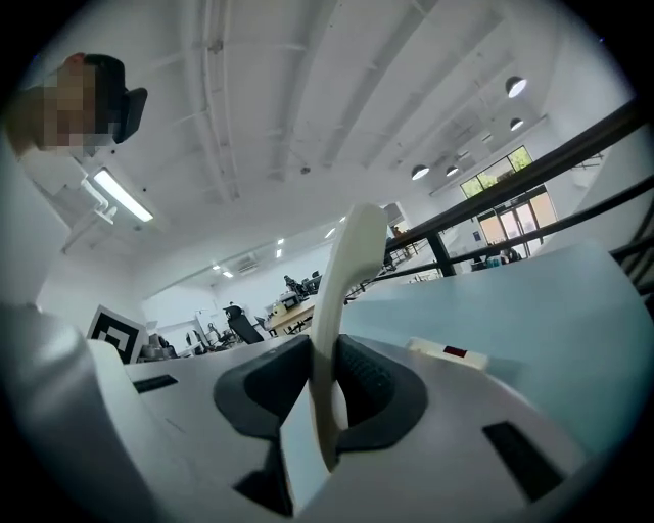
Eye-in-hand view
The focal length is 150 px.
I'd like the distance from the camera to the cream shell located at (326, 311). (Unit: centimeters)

9.6 centimeters or so.

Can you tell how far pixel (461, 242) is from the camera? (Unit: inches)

The camera is 155.2 inches from pixel (461, 242).

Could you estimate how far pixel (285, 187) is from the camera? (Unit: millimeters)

Approximately 3078 millimeters.

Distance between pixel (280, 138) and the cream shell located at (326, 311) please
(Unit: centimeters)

Around 295.2 centimeters, point to point.

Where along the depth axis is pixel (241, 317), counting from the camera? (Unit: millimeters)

1633 millimeters.

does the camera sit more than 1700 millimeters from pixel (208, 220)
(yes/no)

yes

